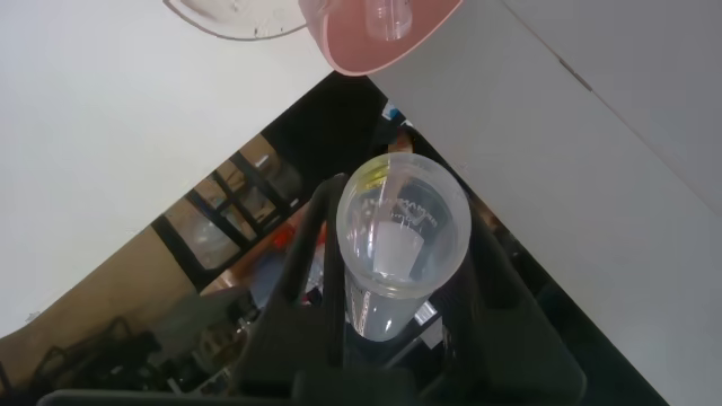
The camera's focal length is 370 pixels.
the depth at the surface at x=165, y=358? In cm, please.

About 195.4 centimetres

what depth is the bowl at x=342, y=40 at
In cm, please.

About 23.2 centimetres

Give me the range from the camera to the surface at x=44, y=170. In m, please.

About 0.226 metres

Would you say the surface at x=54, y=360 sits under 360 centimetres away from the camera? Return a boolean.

True

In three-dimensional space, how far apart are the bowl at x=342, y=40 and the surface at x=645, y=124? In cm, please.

About 29.6 centimetres

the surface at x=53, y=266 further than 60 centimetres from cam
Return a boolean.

False

